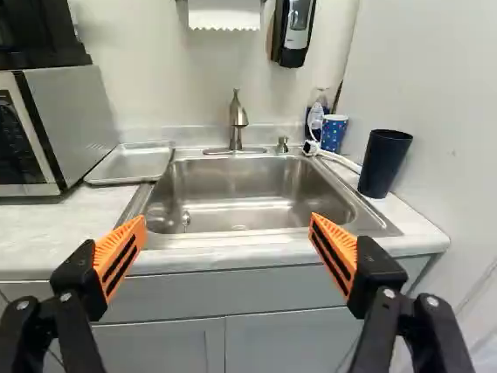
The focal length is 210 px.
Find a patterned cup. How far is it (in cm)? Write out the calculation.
Location: (333, 134)
Edge pixels: (322, 131), (344, 134)
Size in pixels = sqrt((344 - 322)**2 + (134 - 131)**2) = 22 px
True size ~ 8.0 cm
Distance = focal length * true size / size in pixels = 210 * 8.0 / 22 = 76.4 cm
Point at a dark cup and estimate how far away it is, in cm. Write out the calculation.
Location: (384, 163)
Edge pixels: (375, 198), (393, 129)
Size in pixels = sqrt((393 - 375)**2 + (198 - 129)**2) = 71 px
True size ~ 18.4 cm
Distance = focal length * true size / size in pixels = 210 * 18.4 / 71 = 54.4 cm
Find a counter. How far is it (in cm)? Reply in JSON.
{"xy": [34, 238], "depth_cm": 44.2}
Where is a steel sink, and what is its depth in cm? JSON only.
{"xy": [238, 203], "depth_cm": 85.7}
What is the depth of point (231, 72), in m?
0.82
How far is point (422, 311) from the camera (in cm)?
9.7
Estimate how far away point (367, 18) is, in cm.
66.7
